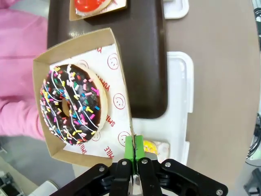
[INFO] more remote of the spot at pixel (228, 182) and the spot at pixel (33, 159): spot at pixel (33, 159)
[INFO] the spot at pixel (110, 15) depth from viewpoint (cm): 27
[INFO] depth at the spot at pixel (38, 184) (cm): 258
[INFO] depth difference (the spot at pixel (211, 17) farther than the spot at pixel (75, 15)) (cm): 10
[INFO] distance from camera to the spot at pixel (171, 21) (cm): 41
